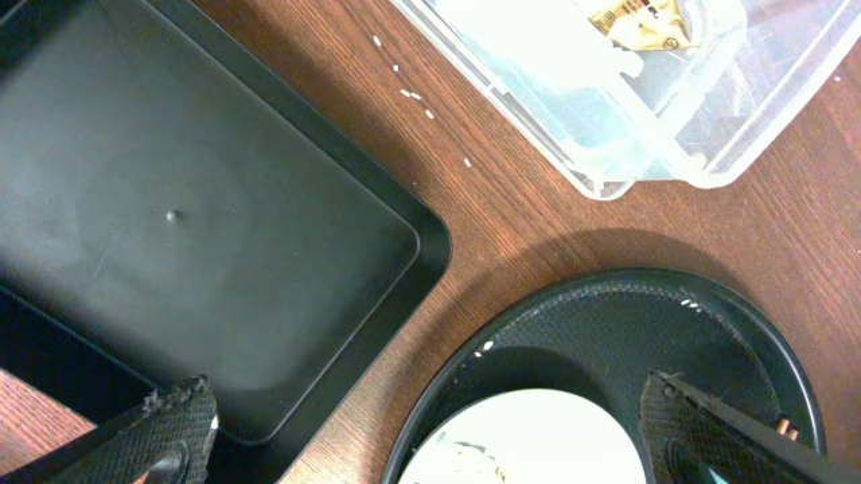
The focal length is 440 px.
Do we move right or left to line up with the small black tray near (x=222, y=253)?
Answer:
Left.
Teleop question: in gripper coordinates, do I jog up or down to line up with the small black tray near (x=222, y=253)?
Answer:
Down.
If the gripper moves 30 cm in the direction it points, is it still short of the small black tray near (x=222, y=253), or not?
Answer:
No.
